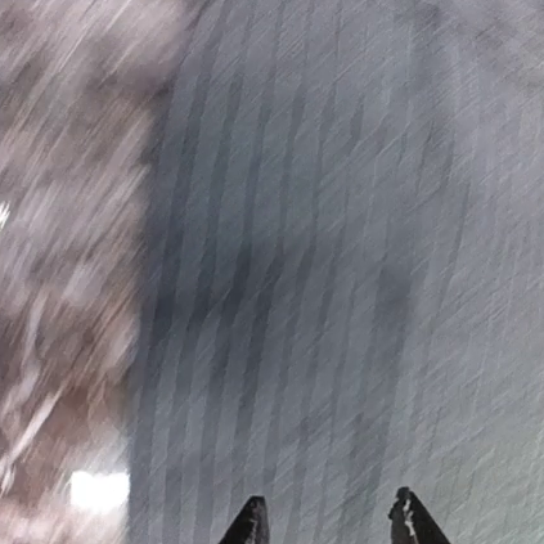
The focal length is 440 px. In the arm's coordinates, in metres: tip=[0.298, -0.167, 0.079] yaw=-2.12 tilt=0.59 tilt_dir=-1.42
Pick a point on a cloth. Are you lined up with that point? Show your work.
Cloth: pixel (423, 220)
Where the gripper would land: (247, 424)
Error right in the image ≈ 0.076 m
Error up in the image ≈ 0.073 m
Image right, in the arm's axes = (cos(yaw), sin(yaw)) = (cos(-2.12), sin(-2.12)) = (-0.522, -0.853)
Image up, in the arm's axes = (-sin(yaw), cos(yaw)) = (0.853, -0.522)
Move = error right × image right + error up × image up = 0.076 × (-0.522, -0.853) + 0.073 × (0.853, -0.522) = (0.023, -0.103) m
Target = tip + move = (0.298, -0.167) + (0.023, -0.103) = (0.321, -0.270) m
Distance to move = √(0.023² + (-0.103)²) = 0.106 m
Lined up (within 0.02 m)? 0.106 ≥ 0.02, so no
